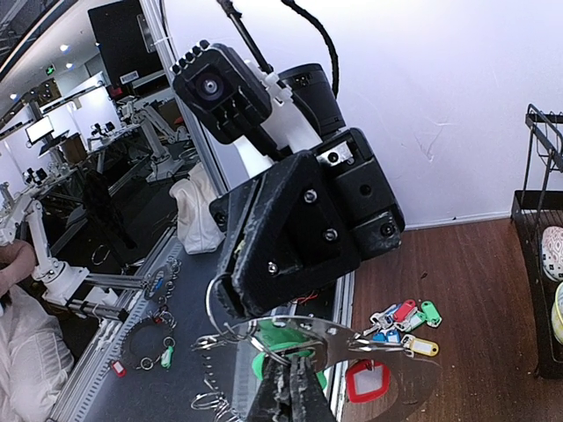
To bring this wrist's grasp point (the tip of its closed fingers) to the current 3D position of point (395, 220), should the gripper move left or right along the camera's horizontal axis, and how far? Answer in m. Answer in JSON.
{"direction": "right", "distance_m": 0.056}

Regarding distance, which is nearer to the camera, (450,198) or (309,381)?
(309,381)

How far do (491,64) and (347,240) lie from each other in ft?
1.902

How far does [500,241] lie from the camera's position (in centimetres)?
50.9

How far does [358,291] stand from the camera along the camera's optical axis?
538mm

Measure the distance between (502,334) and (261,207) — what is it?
0.475 m

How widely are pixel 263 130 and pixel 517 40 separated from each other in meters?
0.612

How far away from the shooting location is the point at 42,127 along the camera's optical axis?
2404 millimetres

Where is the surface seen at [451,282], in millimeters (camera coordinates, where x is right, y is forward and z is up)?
(306, 480, -137)

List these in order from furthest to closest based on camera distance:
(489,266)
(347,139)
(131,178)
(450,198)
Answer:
(131,178)
(450,198)
(489,266)
(347,139)

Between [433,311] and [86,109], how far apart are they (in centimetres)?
417.4

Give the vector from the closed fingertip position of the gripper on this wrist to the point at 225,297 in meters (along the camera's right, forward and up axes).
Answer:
(-0.021, 0.001, 0.025)

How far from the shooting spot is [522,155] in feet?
1.728

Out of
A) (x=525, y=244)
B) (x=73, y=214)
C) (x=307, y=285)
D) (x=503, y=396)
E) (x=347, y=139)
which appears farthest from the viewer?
(x=73, y=214)

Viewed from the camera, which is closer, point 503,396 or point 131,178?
point 503,396

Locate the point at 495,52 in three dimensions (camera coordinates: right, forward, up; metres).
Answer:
(0.420, 0.436, 0.311)

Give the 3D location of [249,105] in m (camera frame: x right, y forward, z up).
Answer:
(-0.018, 0.143, 0.052)

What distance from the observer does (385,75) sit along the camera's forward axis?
1.749ft

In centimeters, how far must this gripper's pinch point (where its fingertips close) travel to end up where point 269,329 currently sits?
1.6

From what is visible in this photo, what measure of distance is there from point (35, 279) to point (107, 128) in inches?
137.49

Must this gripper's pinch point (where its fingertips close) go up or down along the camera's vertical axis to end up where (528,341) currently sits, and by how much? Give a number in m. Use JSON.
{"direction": "down", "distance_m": 0.156}

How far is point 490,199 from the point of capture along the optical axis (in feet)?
1.989

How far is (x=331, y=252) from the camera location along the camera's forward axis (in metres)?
0.142

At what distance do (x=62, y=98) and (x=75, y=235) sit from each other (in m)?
1.700

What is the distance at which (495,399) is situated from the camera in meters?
0.285

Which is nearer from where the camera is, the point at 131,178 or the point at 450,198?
the point at 450,198

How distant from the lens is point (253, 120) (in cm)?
14.7
